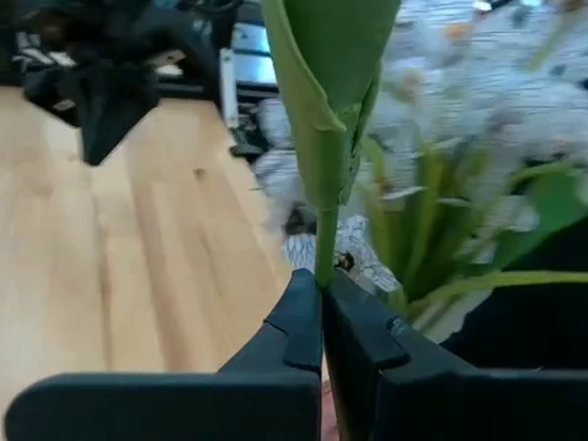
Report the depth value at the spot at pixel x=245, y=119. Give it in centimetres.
about 81.3 centimetres
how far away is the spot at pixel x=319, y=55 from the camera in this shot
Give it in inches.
about 3.1 inches
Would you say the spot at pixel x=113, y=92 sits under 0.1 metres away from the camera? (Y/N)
N
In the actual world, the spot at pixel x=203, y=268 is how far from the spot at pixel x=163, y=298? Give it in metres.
about 0.063 metres
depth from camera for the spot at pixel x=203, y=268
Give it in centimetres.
about 45.7 centimetres
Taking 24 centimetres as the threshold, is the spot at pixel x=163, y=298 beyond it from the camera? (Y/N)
Y
